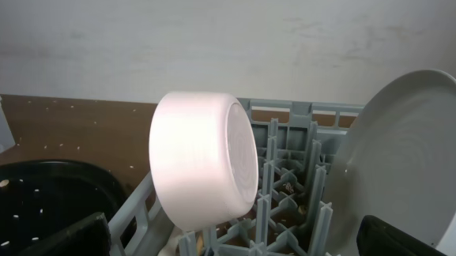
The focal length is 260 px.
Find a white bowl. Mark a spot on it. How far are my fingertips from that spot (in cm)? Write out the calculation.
Where the fingertips would meet: pixel (229, 227), depth ≈ 9.5 cm
White bowl: pixel (205, 157), depth ≈ 15.4 cm
Forward = object depth - fingertip depth = 15.4 - 9.5 = 5.9 cm
Right of the fingertips ≈ -1.5 cm
Down from the fingertips ≈ -2.0 cm
Total distance = √(forward² + right² + down²) = √(5.9² + (-1.5)² + (-2.0)²) = 6.4 cm
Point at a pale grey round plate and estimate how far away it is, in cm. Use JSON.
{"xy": [422, 157], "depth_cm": 19.3}
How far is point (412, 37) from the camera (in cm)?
50.5
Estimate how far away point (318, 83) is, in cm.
58.1
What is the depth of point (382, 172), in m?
0.24
